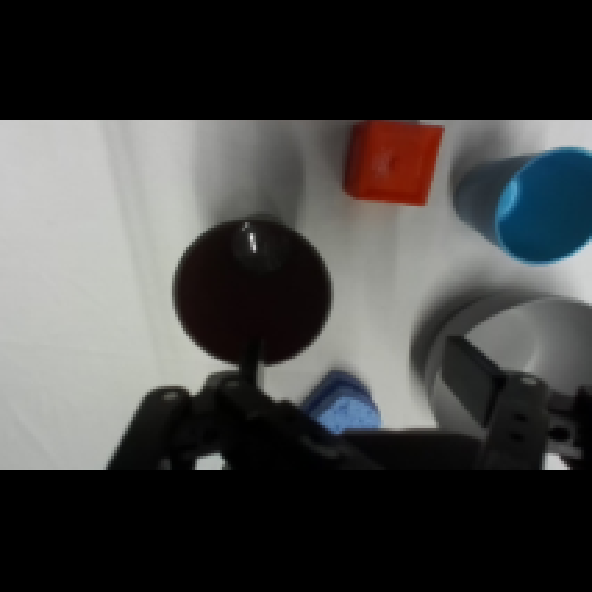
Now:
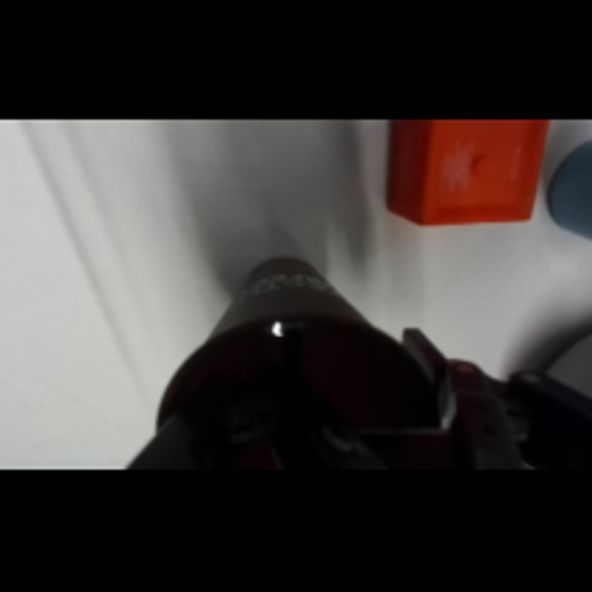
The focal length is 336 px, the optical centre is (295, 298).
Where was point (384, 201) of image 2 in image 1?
[341, 183]
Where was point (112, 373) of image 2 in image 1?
[126, 287]
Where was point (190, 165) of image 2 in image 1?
[206, 137]
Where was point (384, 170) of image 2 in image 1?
[343, 161]
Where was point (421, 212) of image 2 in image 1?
[357, 190]
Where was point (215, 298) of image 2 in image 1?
hidden
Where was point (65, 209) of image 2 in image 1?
[111, 156]
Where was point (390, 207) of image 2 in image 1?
[344, 187]
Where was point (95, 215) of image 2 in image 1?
[133, 164]
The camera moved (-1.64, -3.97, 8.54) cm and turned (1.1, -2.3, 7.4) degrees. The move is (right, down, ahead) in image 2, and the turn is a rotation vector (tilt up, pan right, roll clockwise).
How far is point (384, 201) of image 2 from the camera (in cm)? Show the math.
Same point in image 1: (341, 183)
Lens distortion: small
Corrected for the turn = (341, 183) rotated by (-1.1, 2.3, -7.4) degrees = (340, 184)
Disparity in x = 340 - 384 = -44 px
Pixels from centre = 340 - 295 = 45 px
Depth = (focal length * move right - pixels from centre * move ahead) / disparity = (336 * (-1.64) - 45 * 8.54) / (-44) = (-551.04 - 384.3) / (-44) = -935.34 / (-44) = 21.3 cm
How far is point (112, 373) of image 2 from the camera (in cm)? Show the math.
Same point in image 1: (126, 287)
Lens distortion: small
Corrected for the turn = (126, 287) rotated by (-1.1, 2.3, -7.4) degrees = (143, 314)
Disparity in y = 314 - 373 = -59 px
Pixels from centre = 314 - 298 = 16 px
Depth = (focal length * move down - pixels from centre * move ahead) / disparity = (336 * (-3.97) - 16 * 8.54) / (-59) = (-1333.92 - 136.64) / (-59) = -1470.56 / (-59) = 24.9 cm
